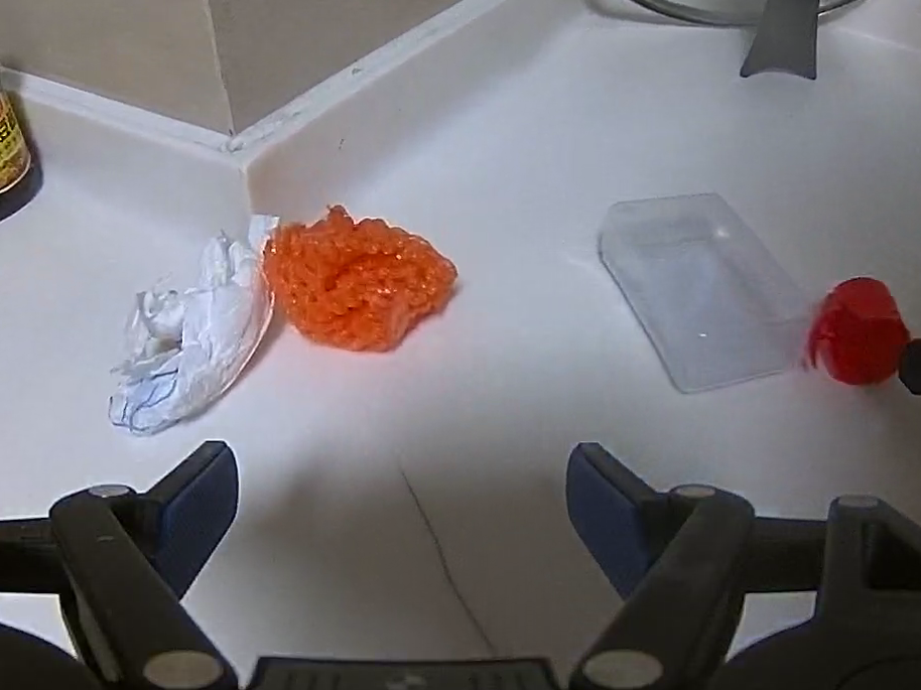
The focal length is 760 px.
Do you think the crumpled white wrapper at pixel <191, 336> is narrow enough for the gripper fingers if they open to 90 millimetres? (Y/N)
Y
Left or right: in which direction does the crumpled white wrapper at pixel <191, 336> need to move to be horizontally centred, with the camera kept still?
Right
